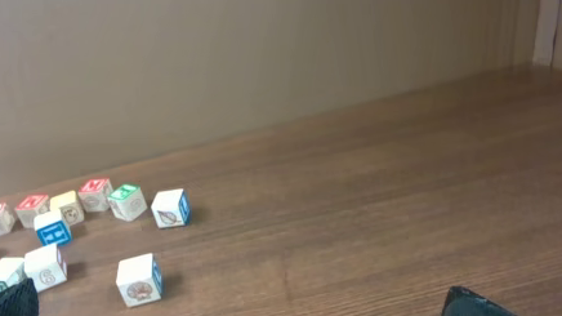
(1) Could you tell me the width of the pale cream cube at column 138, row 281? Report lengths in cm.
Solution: 3.7cm
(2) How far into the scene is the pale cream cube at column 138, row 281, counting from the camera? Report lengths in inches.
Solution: 13.7in
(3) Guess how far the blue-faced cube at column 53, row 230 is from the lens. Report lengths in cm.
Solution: 46.3cm
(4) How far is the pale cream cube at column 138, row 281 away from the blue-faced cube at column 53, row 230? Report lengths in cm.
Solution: 17.0cm
